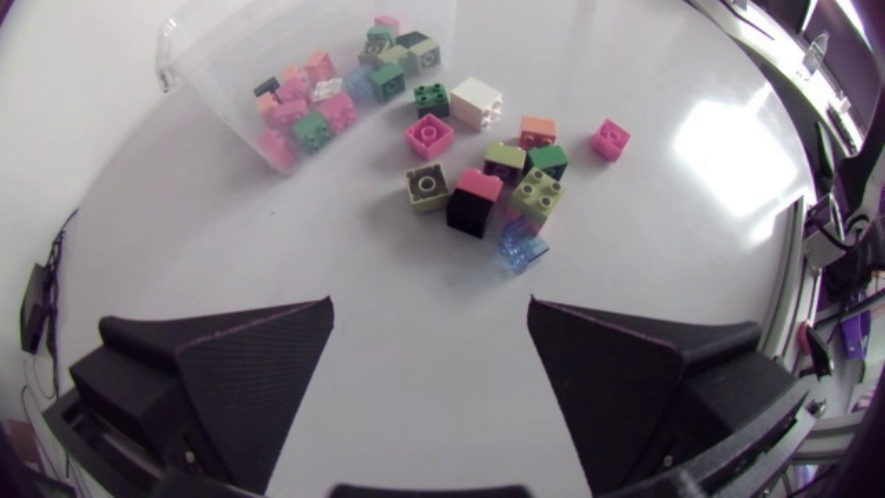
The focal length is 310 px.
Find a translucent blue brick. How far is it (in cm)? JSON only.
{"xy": [523, 248], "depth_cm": 21.1}
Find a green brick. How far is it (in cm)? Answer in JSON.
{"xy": [535, 195], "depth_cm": 21.8}
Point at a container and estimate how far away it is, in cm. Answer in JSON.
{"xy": [231, 40], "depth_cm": 13.7}
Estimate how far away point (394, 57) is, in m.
0.27
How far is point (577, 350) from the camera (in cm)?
6.8
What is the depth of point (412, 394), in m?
0.20
